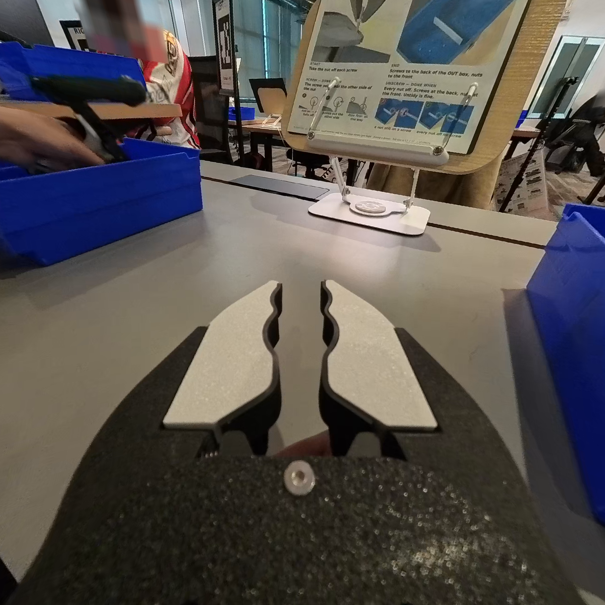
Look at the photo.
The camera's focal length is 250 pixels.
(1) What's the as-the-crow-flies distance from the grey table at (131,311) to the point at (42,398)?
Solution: 10.0 centimeters
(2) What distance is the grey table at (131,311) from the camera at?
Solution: It's about 26.5 centimeters away.
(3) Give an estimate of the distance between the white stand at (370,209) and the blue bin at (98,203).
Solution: Roughly 44.2 centimeters in a straight line.
